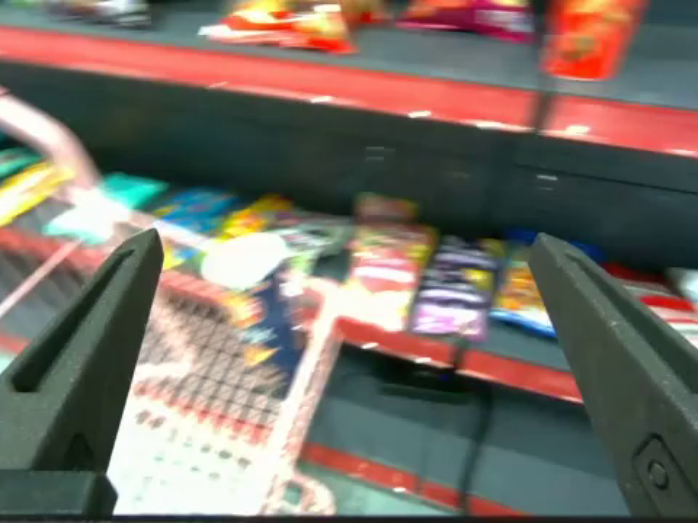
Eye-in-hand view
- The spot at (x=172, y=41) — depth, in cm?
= 60.1
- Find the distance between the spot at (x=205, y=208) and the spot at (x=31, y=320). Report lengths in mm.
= 763
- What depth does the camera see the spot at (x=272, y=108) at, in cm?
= 90.6
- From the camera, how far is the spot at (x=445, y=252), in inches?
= 35.9
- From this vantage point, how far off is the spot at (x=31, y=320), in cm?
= 131.9
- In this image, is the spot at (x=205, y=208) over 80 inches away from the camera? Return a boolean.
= False
